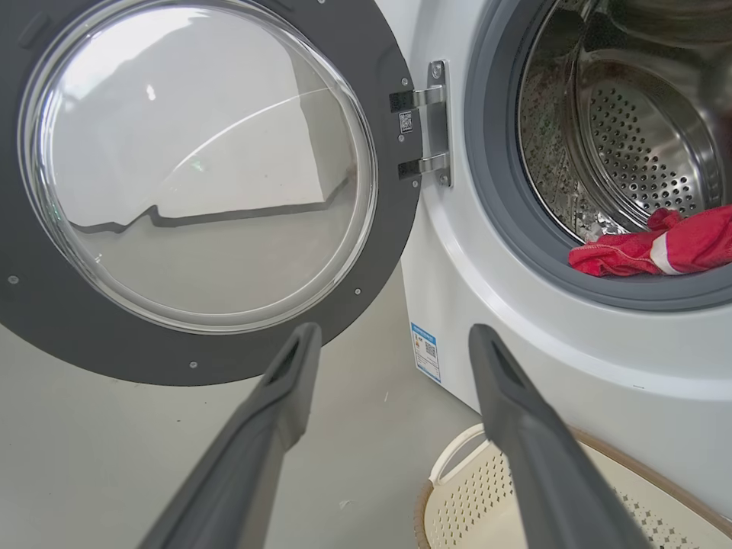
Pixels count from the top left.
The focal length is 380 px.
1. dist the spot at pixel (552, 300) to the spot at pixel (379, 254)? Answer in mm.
About 215 mm
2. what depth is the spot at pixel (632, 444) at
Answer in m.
About 0.373 m
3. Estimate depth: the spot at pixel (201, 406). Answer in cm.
About 77.4 cm
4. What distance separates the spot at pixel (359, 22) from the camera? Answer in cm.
About 38.6 cm
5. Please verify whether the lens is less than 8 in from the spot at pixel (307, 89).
No
